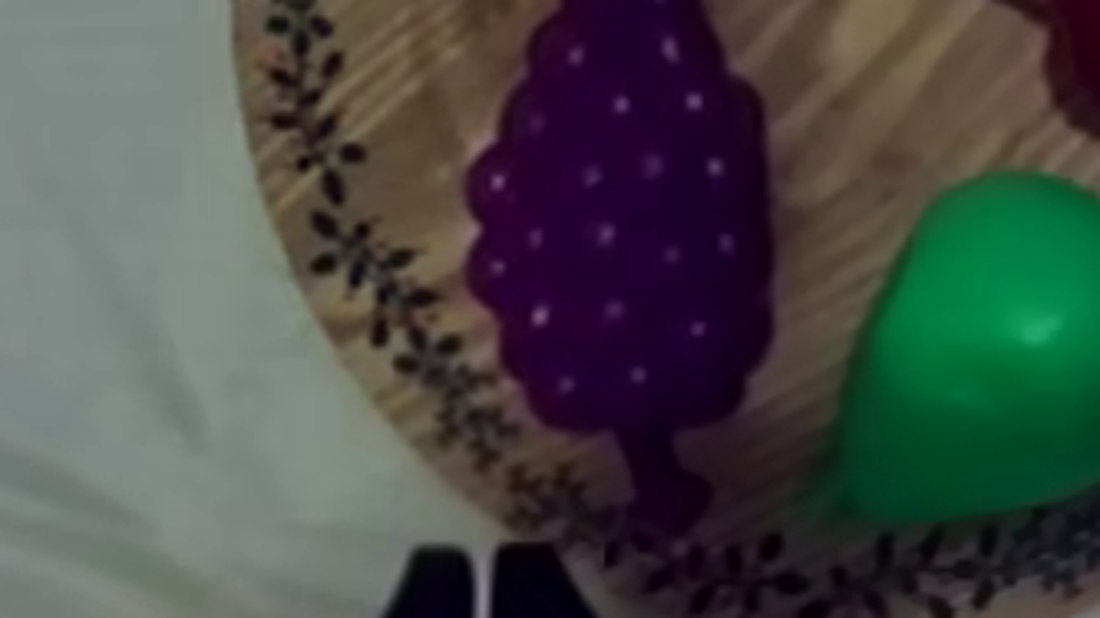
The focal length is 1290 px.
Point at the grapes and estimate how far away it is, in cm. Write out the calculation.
Pixel: (629, 209)
Endpoints: (477, 223), (771, 223)
Apparent size = 771 − 477 = 294 px
Actual size ≈ 6.5 cm
Distance = focal length × actual size / apparent size = 1290 × 6.5 / 294 = 28.5 cm
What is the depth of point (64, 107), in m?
0.389
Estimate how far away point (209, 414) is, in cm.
37.9
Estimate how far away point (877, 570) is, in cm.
29.4
